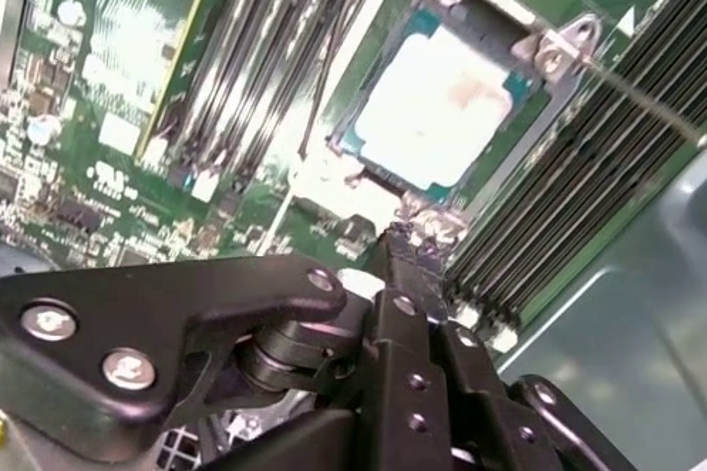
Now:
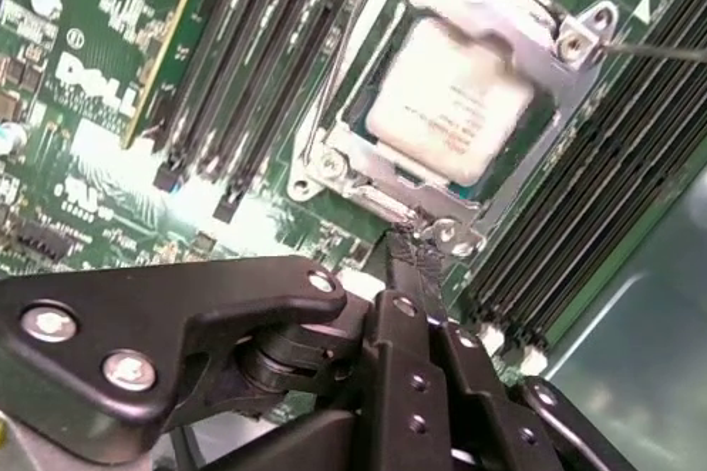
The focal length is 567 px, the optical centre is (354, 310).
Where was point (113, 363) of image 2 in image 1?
on the gripper
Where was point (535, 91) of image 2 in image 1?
[517, 99]
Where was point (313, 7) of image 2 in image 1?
[309, 19]
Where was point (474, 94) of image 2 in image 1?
[459, 100]
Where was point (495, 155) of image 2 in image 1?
[478, 154]
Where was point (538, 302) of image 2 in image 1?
[515, 284]
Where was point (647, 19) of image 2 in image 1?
[631, 31]
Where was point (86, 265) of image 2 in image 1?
[116, 235]
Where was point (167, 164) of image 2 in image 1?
[178, 161]
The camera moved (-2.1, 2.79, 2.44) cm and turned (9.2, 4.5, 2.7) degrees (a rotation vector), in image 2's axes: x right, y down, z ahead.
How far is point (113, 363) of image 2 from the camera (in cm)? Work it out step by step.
In image 1: it moves with the camera, so can't triangulate
Depth by eye ≈ 7.0 cm
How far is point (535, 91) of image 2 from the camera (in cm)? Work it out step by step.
In image 1: (517, 99)
Lens distortion: small
Corrected for the turn = (517, 99) rotated by (-9.2, -4.5, -2.7) degrees = (456, 195)
Disparity in y = 195 - 91 = 104 px
Pixels from centre = 195 - 310 = -115 px
Depth = (focal length × move down - pixels from centre × move ahead) / disparity = (567 × 2.79 - (-115) × 2.44) / 104 = (1581.93 - (-280.6)) / 104 = 1862.53 / 104 = 17.9 cm
